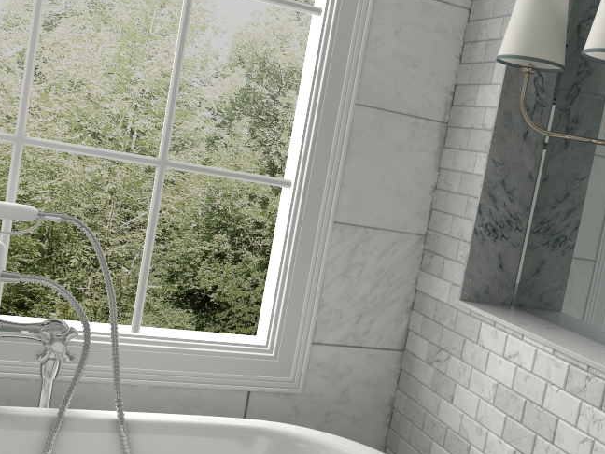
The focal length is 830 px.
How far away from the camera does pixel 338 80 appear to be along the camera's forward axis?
2482 millimetres

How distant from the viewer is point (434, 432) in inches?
96.5

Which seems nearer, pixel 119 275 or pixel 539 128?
pixel 539 128

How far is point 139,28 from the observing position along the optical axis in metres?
7.22

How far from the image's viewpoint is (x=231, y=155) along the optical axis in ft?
25.1

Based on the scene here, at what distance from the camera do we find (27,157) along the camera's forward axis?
7089mm

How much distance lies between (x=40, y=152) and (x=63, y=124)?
0.30 metres

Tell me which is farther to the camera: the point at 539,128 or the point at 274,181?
the point at 274,181

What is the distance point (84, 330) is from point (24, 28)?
5.41 metres

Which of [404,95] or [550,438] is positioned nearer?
[550,438]

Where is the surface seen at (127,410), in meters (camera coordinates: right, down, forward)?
(-0.50, 0.53, 2.42)

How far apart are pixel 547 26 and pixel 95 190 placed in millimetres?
5745

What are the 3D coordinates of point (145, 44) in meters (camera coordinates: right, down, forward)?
(-1.35, -1.57, 7.26)

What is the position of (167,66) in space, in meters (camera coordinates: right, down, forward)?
(-1.17, -1.40, 7.35)

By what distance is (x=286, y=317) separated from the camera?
2.54 metres

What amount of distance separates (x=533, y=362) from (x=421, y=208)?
2.43ft

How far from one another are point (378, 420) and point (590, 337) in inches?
33.2

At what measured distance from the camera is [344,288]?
2.59m

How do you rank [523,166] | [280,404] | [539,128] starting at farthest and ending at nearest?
[280,404]
[523,166]
[539,128]

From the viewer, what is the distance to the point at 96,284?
292 inches

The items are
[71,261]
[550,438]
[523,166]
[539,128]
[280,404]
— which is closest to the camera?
[550,438]

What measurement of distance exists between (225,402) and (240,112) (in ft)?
17.5

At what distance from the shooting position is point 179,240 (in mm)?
7609
